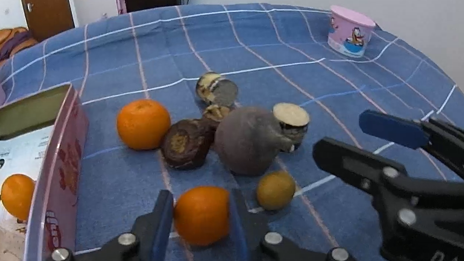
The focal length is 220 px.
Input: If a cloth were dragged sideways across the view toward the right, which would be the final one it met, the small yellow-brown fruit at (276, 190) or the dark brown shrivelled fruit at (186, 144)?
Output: the small yellow-brown fruit
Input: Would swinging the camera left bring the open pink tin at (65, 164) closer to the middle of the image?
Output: yes
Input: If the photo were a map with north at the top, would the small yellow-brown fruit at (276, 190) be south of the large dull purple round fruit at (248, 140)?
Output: yes
